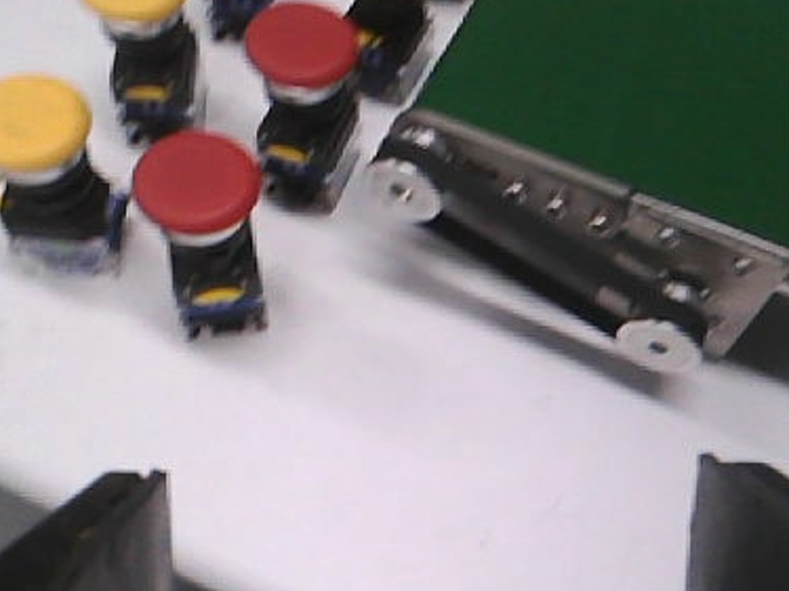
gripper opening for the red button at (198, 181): 4 cm
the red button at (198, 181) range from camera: 31 cm
